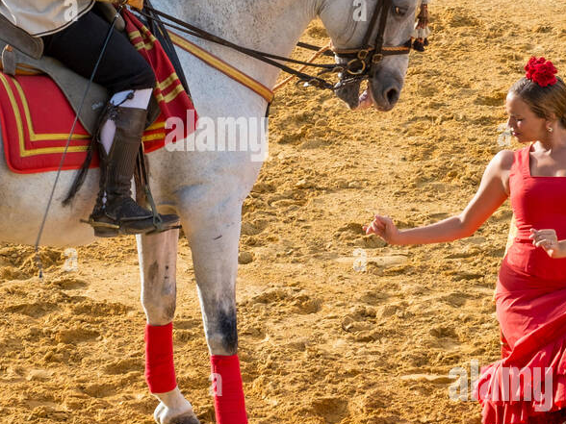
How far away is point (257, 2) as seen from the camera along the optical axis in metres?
13.3

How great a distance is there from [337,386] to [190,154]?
2780mm

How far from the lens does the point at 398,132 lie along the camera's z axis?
72.2ft

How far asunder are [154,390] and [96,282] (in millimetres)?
3630

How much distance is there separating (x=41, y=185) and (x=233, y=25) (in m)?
1.65

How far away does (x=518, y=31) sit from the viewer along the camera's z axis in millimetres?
25343

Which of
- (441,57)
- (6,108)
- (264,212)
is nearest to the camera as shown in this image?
(6,108)

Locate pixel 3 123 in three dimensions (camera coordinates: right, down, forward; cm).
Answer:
(-126, -40, 1183)

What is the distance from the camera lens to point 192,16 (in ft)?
43.4

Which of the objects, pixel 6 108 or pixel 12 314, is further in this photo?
pixel 12 314

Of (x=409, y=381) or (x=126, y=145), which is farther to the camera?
(x=409, y=381)

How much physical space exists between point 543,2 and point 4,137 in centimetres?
1538

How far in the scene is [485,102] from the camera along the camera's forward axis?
22776 mm

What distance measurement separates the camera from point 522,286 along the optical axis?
44.6ft

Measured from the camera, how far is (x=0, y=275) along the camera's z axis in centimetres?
1790

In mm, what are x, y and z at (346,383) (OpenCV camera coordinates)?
(364, 991, 15300)

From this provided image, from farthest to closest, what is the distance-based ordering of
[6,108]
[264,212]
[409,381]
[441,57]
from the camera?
[441,57], [264,212], [409,381], [6,108]

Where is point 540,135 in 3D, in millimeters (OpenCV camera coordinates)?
(1267, -379, 13032)

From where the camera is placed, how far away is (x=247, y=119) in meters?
13.3

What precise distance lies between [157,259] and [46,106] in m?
2.05

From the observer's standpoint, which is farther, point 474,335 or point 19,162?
point 474,335

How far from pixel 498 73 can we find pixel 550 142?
10.7 metres

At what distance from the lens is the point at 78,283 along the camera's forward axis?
58.6ft
